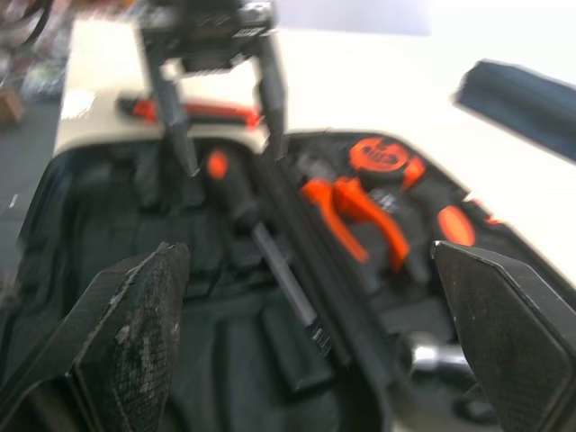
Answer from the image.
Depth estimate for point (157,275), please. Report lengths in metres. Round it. 0.08 metres
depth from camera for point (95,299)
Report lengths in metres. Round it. 0.06 metres
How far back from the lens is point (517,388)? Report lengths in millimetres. 64 millimetres
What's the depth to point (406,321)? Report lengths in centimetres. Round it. 18 centimetres
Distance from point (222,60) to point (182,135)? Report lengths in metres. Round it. 0.06 metres
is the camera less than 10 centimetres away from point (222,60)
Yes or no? No
